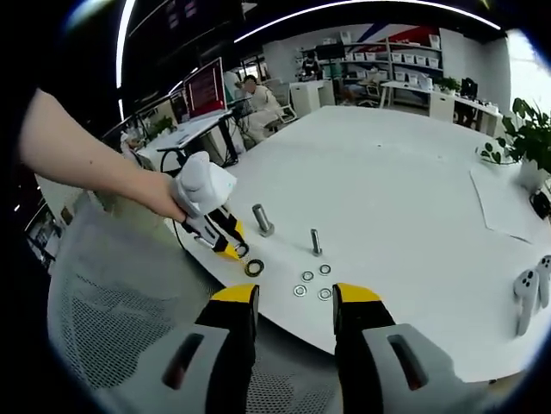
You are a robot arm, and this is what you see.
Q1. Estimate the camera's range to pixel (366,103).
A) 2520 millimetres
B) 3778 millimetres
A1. B

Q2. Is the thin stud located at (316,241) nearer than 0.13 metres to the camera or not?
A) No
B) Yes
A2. A

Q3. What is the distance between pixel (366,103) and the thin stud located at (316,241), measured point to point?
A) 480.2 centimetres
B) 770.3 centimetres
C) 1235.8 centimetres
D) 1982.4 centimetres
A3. A

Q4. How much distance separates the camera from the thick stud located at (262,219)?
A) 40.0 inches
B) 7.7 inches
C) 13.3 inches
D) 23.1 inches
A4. C

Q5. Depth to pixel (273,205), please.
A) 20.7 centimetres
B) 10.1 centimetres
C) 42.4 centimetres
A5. C

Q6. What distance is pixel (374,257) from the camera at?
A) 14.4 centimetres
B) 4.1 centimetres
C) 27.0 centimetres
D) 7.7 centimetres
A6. C

